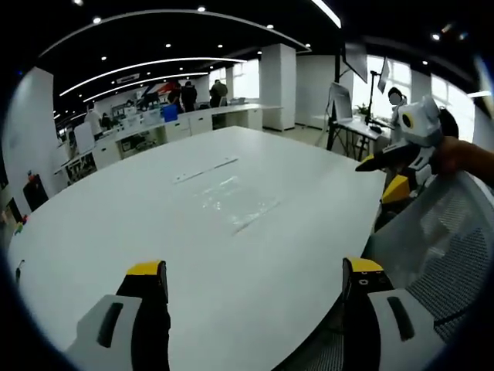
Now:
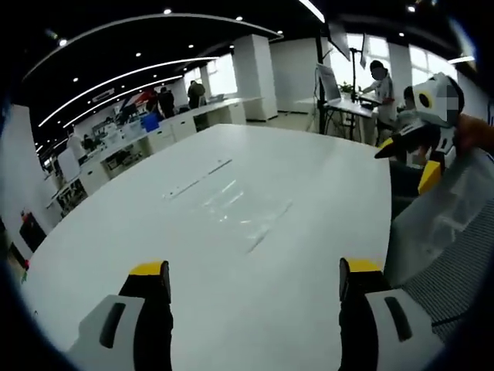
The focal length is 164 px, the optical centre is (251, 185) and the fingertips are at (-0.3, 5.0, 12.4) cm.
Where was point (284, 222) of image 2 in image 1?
[270, 216]
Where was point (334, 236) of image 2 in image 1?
[313, 235]
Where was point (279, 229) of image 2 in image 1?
[263, 221]
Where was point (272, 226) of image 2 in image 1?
[259, 217]
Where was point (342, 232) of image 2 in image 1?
[321, 233]
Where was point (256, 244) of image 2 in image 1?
[240, 229]
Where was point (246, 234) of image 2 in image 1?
[233, 221]
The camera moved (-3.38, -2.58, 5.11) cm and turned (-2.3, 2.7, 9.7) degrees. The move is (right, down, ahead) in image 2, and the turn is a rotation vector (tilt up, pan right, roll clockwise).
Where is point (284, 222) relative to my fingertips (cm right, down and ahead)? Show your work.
Match in image 1: (270, 216)
Lens distortion: small
With the camera's turn undone = (270, 216) rotated by (2.3, -2.7, -9.7) degrees = (266, 206)
Parallax in x = 266 − 284 = -18 px
Pixels from centre = 266 − 251 = 15 px
Depth = (focal length × move right − pixels from centre × move ahead) / parallax = (164 × (-3.38) − 15 × 5.11) / (-18) = (-554.32 − 76.65) / (-18) = -630.97 / (-18) = 35.1 cm
Right of the camera ≈ 7.3 cm
Down from the camera ≈ 8.0 cm
Offset = (right, down, depth) − fingertips = (7.3, 8.0, 35.1) − (-0.3, 5.0, 12.4) = (7.6, 3.0, 22.7) cm
Between the fingers? no
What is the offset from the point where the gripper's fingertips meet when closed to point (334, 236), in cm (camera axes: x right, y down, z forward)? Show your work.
Match in image 1: (313, 235)
Lens distortion: too large to triangulate
Estimated depth ≈ 29.3 cm
Right of the camera ≈ 17.0 cm
Down from the camera ≈ 10.3 cm
Offset = (right, down, depth) − fingertips = (17.0, 10.3, 29.3) − (-0.3, 5.0, 12.4) = (17.3, 5.3, 16.9) cm
Between the fingers? no
